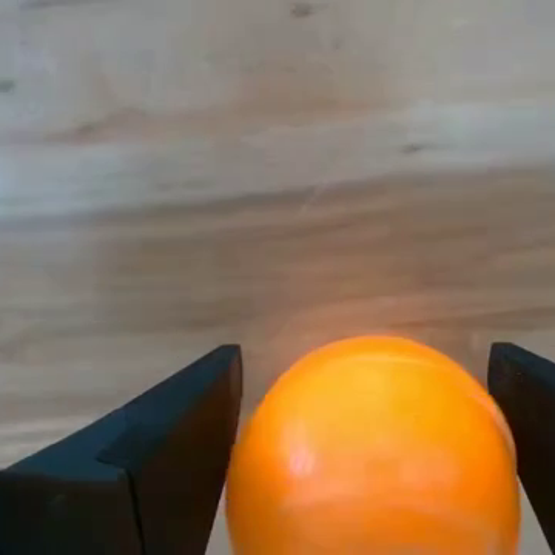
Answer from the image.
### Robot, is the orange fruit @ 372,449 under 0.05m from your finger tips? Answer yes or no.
yes

